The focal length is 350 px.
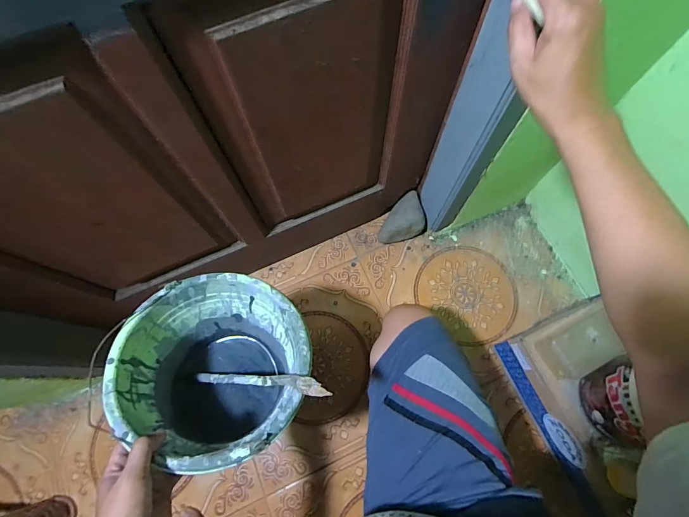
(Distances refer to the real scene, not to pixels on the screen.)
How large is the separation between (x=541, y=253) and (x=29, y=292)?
110.1cm

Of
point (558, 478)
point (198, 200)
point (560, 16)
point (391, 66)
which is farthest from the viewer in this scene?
point (558, 478)

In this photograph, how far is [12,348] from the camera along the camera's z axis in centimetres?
63.8

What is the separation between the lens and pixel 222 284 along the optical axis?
0.520 metres

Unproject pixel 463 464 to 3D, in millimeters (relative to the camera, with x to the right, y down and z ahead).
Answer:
(161, 280, 480)

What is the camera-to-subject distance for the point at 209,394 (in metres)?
0.583

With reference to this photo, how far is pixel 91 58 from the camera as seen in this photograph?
31.2 cm

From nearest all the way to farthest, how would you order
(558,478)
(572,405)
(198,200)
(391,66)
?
(391,66) → (198,200) → (572,405) → (558,478)

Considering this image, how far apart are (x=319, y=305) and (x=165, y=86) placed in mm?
591

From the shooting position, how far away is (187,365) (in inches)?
22.32

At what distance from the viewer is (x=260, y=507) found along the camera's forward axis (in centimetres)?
73.7

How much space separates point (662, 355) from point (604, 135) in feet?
0.637

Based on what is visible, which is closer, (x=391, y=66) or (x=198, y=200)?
(x=391, y=66)

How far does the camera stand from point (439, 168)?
28.41 inches

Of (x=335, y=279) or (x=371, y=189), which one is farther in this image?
(x=335, y=279)

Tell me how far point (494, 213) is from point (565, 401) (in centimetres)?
48.0

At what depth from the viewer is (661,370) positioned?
30.3cm

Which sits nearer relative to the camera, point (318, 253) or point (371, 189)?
point (371, 189)

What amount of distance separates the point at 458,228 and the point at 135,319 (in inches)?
29.63

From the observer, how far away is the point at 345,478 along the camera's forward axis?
0.748 metres

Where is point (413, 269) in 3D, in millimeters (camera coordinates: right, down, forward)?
(174, 28, 895)

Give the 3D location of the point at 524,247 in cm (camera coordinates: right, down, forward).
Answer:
(46.0, -2.8, 90.4)

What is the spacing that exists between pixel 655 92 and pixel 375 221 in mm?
580
